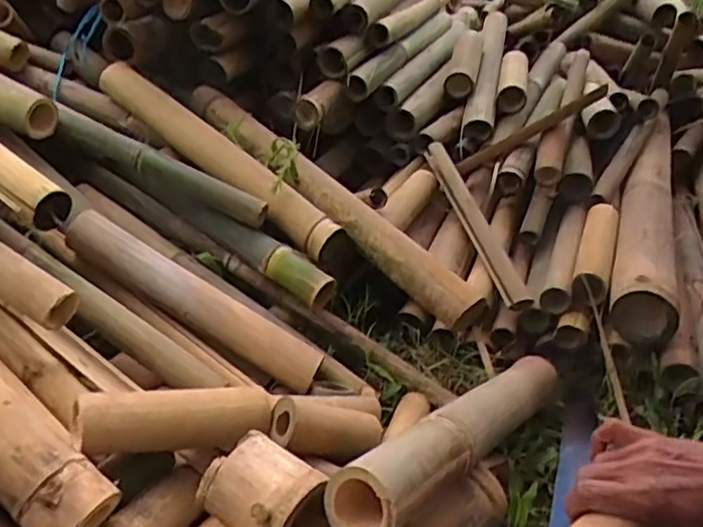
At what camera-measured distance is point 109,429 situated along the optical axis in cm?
64.9

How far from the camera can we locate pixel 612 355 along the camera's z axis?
0.934m

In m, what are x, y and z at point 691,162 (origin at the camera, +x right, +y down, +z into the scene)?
(0.728, -0.216, 1.385)

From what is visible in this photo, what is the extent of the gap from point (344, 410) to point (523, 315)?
35.4cm

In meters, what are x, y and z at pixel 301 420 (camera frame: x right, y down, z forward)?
(-0.055, 0.172, 0.710)

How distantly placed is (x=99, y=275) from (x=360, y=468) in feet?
1.761

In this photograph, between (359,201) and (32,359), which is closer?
(32,359)

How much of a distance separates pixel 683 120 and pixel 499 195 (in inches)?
20.43

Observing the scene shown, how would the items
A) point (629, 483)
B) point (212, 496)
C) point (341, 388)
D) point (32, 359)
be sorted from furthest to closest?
1. point (341, 388)
2. point (32, 359)
3. point (212, 496)
4. point (629, 483)

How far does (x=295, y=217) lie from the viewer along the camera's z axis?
1014 mm

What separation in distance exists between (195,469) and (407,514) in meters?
0.280

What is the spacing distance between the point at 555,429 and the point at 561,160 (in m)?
0.489

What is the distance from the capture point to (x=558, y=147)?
1.126 meters

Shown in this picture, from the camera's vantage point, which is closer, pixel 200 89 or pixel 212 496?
pixel 212 496

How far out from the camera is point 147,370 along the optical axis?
2.636 feet

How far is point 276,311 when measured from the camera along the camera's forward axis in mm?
971

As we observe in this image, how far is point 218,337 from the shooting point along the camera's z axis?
0.870 metres

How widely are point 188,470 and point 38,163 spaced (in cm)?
57.7

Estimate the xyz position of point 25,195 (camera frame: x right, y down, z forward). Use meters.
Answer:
(-0.388, -0.081, 0.770)

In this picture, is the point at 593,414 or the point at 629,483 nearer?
the point at 629,483

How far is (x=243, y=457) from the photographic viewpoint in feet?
1.991

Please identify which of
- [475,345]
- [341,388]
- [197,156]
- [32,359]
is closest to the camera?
[32,359]

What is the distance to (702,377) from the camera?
0.886 metres
